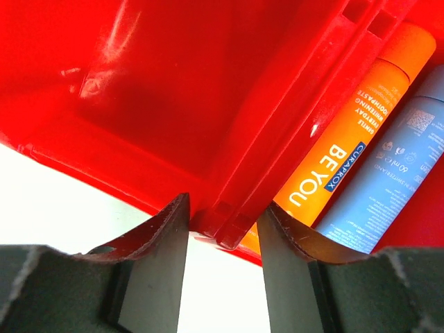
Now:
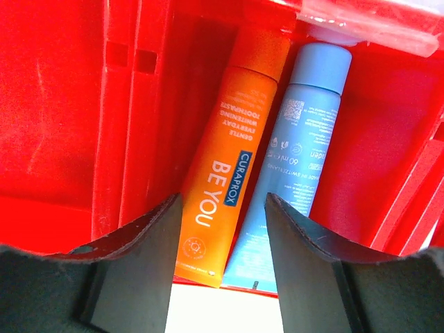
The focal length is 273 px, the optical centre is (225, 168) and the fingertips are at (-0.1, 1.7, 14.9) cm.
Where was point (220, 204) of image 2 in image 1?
[321, 186]
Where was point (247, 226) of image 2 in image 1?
[334, 216]
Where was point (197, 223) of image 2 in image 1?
[289, 200]
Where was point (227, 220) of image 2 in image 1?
[319, 204]
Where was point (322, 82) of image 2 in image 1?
out of view
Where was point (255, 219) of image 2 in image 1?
[344, 212]
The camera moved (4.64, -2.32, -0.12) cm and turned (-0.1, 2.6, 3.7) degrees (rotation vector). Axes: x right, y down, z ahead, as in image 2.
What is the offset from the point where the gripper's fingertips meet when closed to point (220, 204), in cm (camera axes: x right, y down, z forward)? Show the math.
In image 1: (321, 186)
Lens distortion: small
Corrected for the turn = (321, 186) rotated by (0.1, -2.6, -3.7) degrees = (308, 180)
Disparity in x = 308 − 220 = 88 px
Pixels from centre = 308 − 225 = 83 px
Depth = (focal length × move right − pixels from centre × move ahead) / disparity = (273 × 4.64 − 83 × (-0.12)) / 88 = (1266.72 − (-9.96)) / 88 = 1276.68 / 88 = 14.5 cm
Right of the camera = (x − centre x) × depth / focal length = (220 − 225) × 14.5 / 273 = -0.3 cm
Down from the camera = (y − centre y) × depth / focal length = (204 − 168) × 14.5 / 273 = 1.9 cm
Offset = (right, down, depth) − fingertips = (-0.3, 1.9, 14.5) − (-0.1, 1.7, 14.9) = (-0.2, 0.2, -0.4) cm
Between the fingers? yes
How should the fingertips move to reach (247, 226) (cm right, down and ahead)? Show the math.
In image 1: (334, 216)
Lens distortion: small
Corrected for the turn = (334, 216) rotated by (0.1, -2.6, -3.7) degrees = (323, 208)
Disparity in x = 323 − 247 = 76 px
Pixels from centre = 323 − 225 = 98 px
Depth = (focal length × move right − pixels from centre × move ahead) / disparity = (273 × 4.64 − 98 × (-0.12)) / 76 = (1266.72 − (-11.76)) / 76 = 1278.48 / 76 = 16.8 cm
Right of the camera = (x − centre x) × depth / focal length = (247 − 225) × 16.8 / 273 = 1.4 cm
Down from the camera = (y − centre y) × depth / focal length = (226 − 168) × 16.8 / 273 = 3.6 cm
Offset = (right, down, depth) − fingertips = (1.4, 3.6, 16.8) − (-0.1, 1.7, 14.9) = (1.5, 1.9, 1.9) cm
Between the fingers? no
